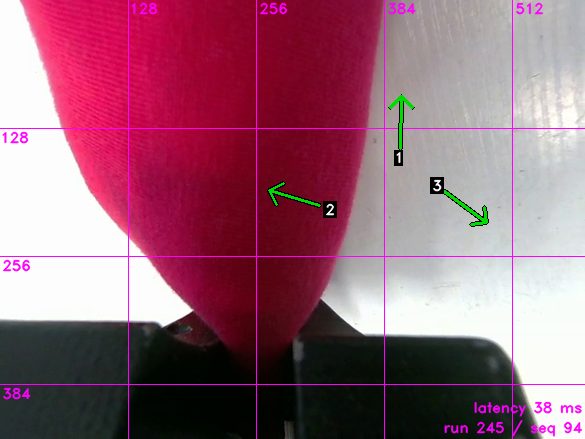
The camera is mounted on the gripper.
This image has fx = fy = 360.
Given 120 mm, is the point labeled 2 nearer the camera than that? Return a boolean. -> true
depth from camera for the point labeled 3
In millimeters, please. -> Its depth is about 120 mm.
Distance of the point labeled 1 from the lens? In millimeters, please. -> The depth is 107 mm.
